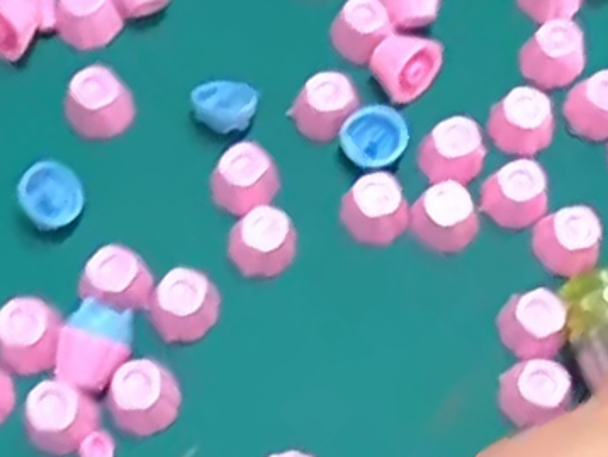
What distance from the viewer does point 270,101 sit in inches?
14.14

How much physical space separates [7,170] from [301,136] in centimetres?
9.1

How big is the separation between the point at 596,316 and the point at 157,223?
5.27 inches

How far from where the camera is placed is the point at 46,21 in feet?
1.187

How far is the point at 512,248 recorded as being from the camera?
340 mm

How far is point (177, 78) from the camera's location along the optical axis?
36.3 cm

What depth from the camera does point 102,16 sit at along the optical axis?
36.1cm

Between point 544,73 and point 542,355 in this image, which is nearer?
point 542,355

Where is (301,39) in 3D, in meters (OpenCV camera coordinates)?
(-0.001, -0.062, 0.367)

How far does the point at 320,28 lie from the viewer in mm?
368

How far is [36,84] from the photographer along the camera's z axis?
35.9 cm

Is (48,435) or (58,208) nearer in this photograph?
(48,435)

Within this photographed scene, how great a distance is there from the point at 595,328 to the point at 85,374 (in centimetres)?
14.3

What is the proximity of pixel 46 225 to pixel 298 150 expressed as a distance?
0.080 m

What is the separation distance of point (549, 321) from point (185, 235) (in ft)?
0.366

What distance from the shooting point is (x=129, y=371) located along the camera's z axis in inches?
12.08

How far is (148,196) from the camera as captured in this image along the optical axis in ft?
1.134

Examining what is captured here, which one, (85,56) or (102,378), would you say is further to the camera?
(85,56)

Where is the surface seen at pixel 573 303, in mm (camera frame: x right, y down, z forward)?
(78, 21, 318)

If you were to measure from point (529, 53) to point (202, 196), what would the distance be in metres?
0.114

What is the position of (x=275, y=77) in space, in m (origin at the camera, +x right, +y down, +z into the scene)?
(-0.009, -0.048, 0.361)
